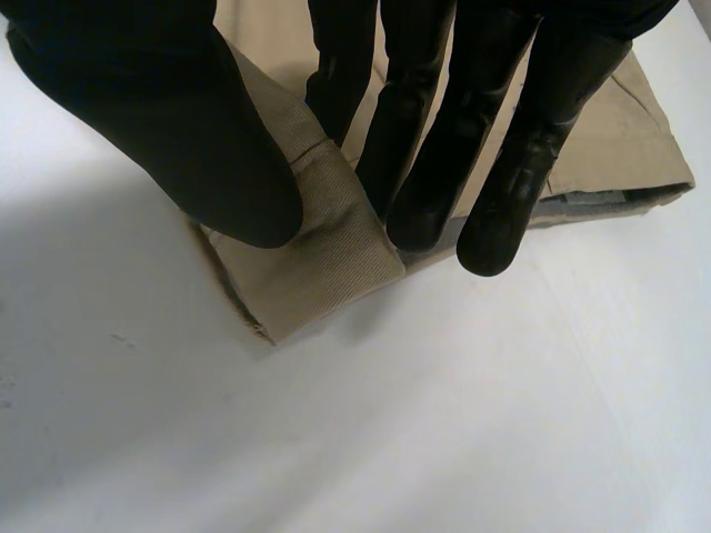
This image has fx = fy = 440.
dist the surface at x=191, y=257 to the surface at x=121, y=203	2.8 centimeters
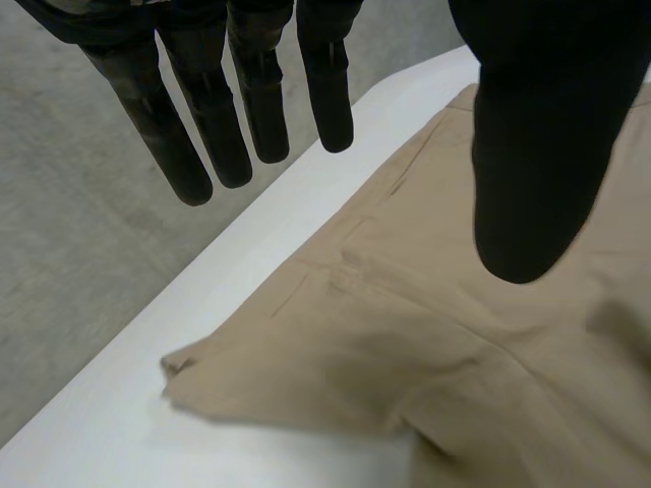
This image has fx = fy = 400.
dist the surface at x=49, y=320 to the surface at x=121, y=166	24.6 centimeters
